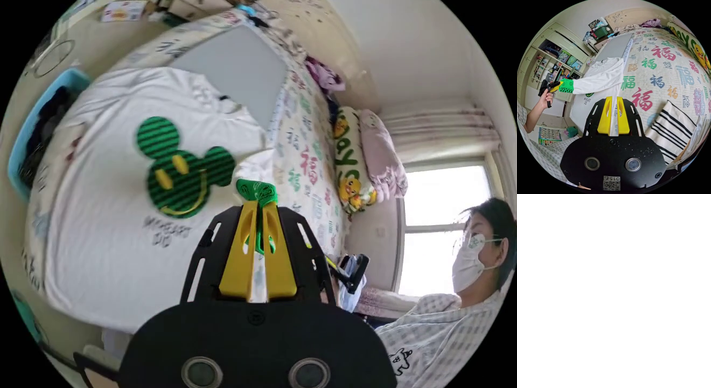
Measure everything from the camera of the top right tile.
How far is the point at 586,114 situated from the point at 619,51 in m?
0.860

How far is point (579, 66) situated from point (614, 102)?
307.4 centimetres

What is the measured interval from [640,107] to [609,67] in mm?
510

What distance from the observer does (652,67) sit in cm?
35.9

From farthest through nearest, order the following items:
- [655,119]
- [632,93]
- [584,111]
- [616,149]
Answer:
1. [584,111]
2. [632,93]
3. [655,119]
4. [616,149]

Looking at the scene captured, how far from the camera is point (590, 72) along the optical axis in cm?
74.7

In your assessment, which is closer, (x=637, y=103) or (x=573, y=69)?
(x=637, y=103)

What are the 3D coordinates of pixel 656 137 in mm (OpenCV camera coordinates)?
(235, 221, 224)

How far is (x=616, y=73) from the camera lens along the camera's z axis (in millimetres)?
505

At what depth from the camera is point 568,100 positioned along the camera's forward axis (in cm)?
216.9

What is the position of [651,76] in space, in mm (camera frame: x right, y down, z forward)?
(267, -157, 344)

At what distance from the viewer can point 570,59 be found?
5.876 feet

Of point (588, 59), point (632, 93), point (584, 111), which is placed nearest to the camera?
point (632, 93)

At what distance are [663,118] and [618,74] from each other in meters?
0.472

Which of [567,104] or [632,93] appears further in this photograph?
[567,104]

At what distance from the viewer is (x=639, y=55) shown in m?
0.446

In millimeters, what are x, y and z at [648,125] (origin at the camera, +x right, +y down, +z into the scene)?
(197, 157, 283)

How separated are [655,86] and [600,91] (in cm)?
46.0

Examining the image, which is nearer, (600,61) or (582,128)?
(582,128)

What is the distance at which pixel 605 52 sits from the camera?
2.537 ft

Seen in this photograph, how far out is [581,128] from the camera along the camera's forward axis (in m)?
0.517

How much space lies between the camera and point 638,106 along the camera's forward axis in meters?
0.344

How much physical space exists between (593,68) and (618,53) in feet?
1.384
